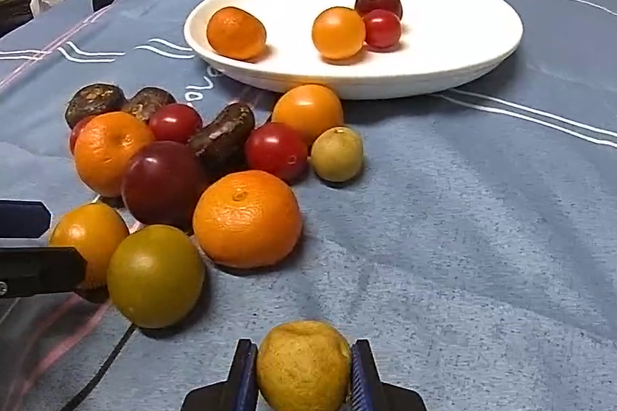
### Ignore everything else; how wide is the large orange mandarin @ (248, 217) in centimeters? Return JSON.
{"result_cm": 4.3}

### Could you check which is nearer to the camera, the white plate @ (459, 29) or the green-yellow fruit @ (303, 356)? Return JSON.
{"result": "green-yellow fruit"}

